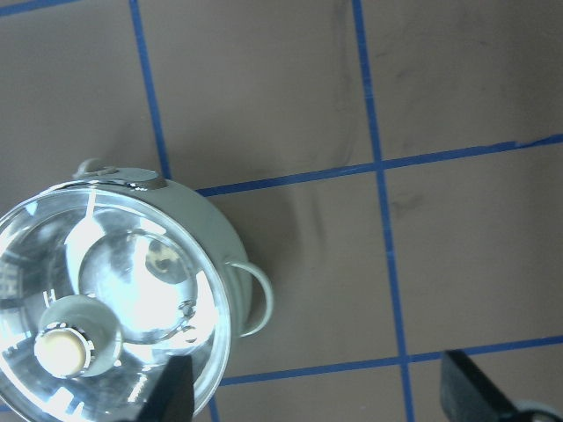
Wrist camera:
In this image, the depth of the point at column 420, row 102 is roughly 0.452 m.
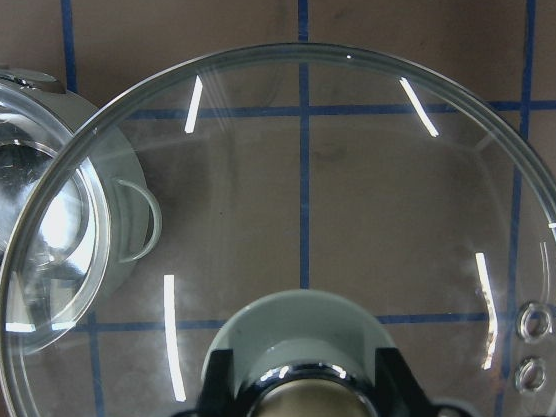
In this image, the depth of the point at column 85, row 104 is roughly 0.432 m.
